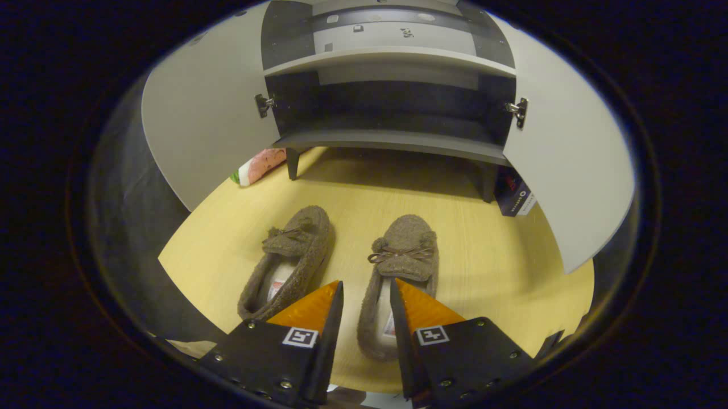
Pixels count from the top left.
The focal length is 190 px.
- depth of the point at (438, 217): 32 centimetres.
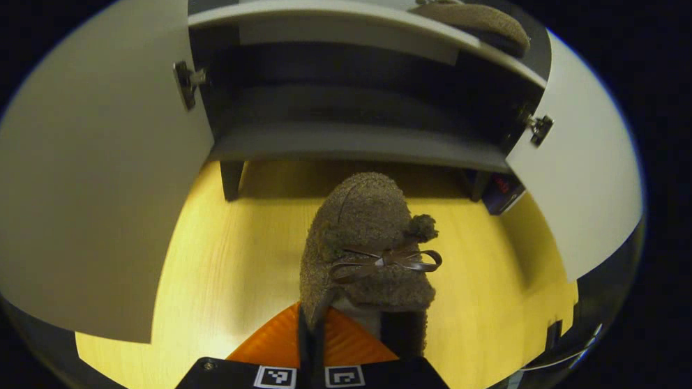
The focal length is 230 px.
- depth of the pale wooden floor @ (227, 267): 23 centimetres.
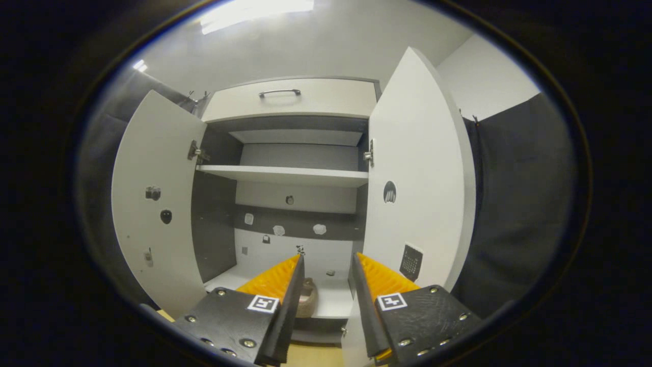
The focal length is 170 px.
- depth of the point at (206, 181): 42 centimetres.
